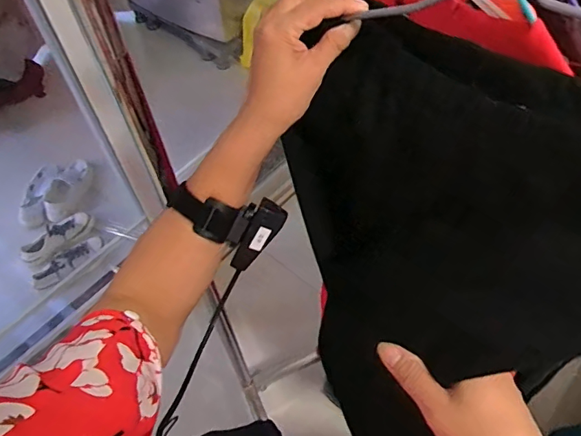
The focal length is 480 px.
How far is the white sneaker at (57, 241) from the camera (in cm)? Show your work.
Opposite edges: (23, 260), (90, 215)
Actual span across the line of sight: about 25.8 cm
Span in pixels = sqrt((90 - 23)^2 + (260 - 215)^2) = 81 px
Depth = focal length * actual span / span in pixels = 480 * 25.8 / 81 = 152.9 cm
